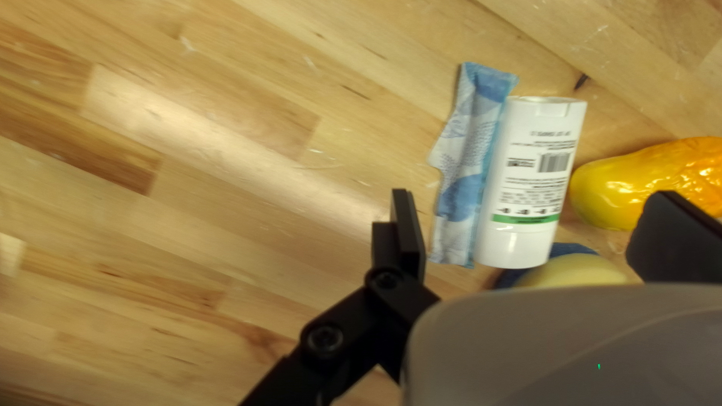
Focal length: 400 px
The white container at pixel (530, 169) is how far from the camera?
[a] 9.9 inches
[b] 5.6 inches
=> [a] 9.9 inches
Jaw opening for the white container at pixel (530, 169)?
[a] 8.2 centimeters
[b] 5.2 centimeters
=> [b] 5.2 centimeters
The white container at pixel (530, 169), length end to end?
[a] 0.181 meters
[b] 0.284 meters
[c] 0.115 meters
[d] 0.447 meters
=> [c] 0.115 meters
